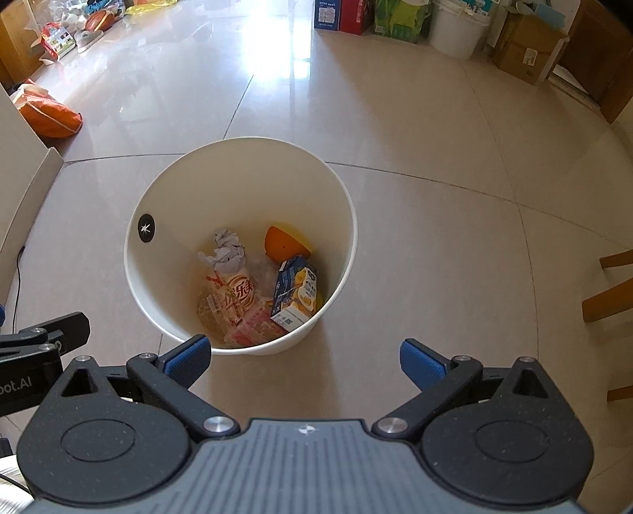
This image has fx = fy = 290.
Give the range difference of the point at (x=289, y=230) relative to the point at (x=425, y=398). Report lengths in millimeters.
That's about 397 millimetres.
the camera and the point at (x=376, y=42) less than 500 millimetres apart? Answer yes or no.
no
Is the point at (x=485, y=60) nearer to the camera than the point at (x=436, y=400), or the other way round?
The point at (x=436, y=400) is nearer the lens.
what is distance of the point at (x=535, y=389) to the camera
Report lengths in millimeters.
Its depth is about 66 millimetres.
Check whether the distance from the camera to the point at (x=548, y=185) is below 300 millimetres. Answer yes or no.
no
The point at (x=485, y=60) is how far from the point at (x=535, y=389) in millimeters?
Best guess: 1620 millimetres.
